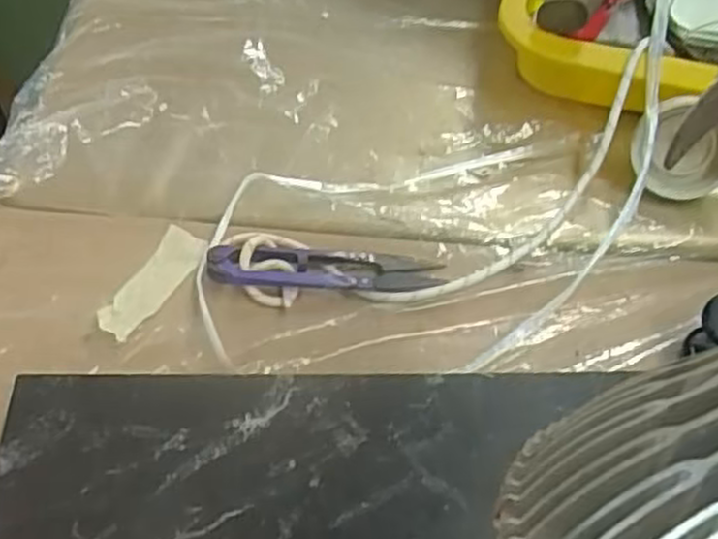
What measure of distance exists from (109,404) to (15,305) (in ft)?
0.259

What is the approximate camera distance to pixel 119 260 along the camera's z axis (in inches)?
13.46

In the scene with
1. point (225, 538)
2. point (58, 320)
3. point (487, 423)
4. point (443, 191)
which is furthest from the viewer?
point (443, 191)

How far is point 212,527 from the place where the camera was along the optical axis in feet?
0.819

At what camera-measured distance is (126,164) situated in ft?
1.211

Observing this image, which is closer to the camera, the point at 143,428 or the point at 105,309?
the point at 143,428

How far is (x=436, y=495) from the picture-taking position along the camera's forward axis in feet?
0.850

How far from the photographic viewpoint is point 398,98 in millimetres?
404

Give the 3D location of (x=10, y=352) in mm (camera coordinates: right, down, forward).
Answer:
(-139, 33, 305)

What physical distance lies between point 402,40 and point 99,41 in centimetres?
16.7

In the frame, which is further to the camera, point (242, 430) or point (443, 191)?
point (443, 191)

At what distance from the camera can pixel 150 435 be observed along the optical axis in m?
0.268

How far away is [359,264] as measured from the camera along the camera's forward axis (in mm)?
339

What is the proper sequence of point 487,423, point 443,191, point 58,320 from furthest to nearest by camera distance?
point 443,191
point 58,320
point 487,423

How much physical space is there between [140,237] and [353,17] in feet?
0.597

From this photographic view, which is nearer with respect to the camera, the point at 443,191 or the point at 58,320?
the point at 58,320

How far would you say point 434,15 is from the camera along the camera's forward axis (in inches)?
17.35

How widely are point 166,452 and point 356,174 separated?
164mm

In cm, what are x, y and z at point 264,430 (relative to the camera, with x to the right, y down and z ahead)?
(-3.3, 5.6, 27.2)

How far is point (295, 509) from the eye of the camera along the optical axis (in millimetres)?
255

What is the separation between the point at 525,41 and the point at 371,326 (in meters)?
0.165

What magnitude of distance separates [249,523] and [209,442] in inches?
1.28

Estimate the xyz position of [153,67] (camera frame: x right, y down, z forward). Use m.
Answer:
(-0.109, -0.108, 0.411)
